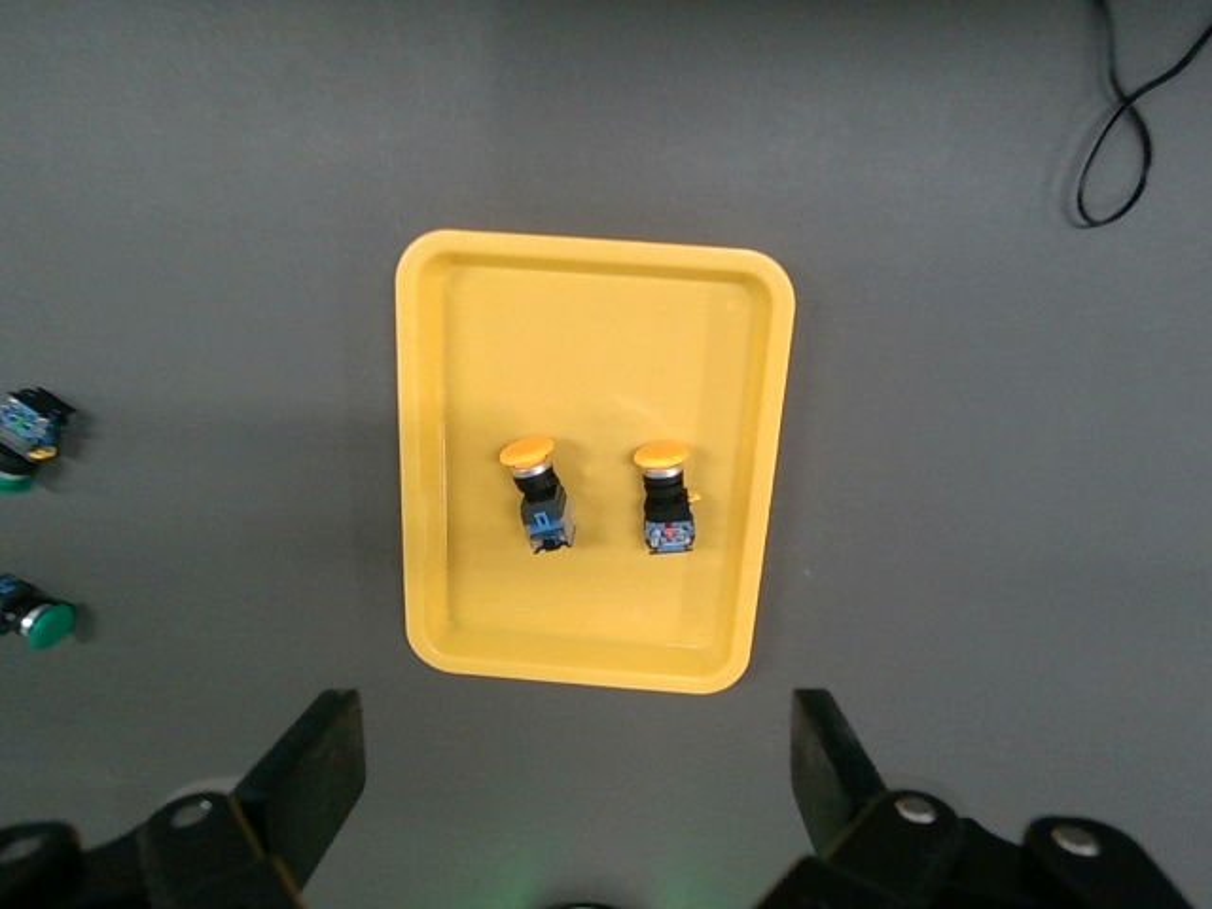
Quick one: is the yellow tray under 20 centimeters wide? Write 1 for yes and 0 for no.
0
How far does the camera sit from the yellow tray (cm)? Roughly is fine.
53 centimeters
